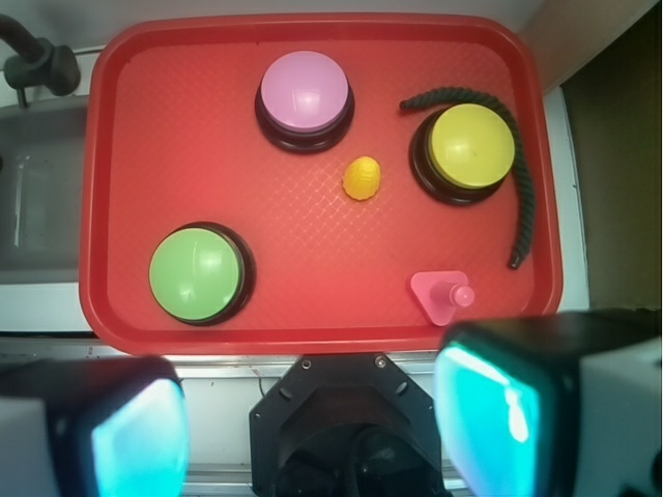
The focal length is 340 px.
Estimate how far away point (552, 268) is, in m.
0.274
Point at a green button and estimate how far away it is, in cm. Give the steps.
Position in the image: (194, 268)
Edge pixels: (162, 306), (226, 241)
Apparent size = √((226 − 162)² + (306 − 241)²) = 91 px
Physical size ≈ 6.8 cm
Distance = focal length × physical size ÷ apparent size = 340 × 6.8 ÷ 91 = 25.4 cm
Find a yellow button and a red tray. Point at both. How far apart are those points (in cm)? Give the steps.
Yellow button: pixel (470, 142), depth ≈ 26.5 cm
Red tray: pixel (178, 154), depth ≈ 29.3 cm
Gap in the image plane ≈ 24.1 cm
Depth gap = 29.3 − 26.5 = 2.8 cm
Distance = √(gap in the image plane² + depth gap²) = √(24.1² + 2.8²) = 24.3 cm
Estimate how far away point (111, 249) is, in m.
0.284
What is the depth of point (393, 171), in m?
0.294
